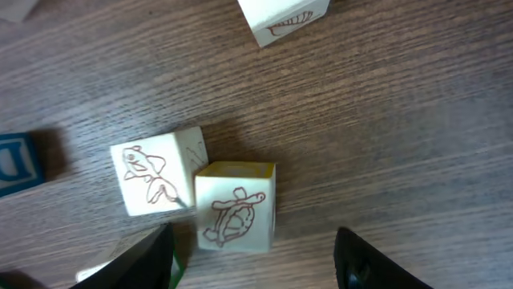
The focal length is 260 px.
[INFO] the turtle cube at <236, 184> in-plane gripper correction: Left 0.7 cm, then up 1.6 cm
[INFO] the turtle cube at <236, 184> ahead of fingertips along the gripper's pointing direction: 1.2 cm
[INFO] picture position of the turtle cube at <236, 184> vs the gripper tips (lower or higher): Higher
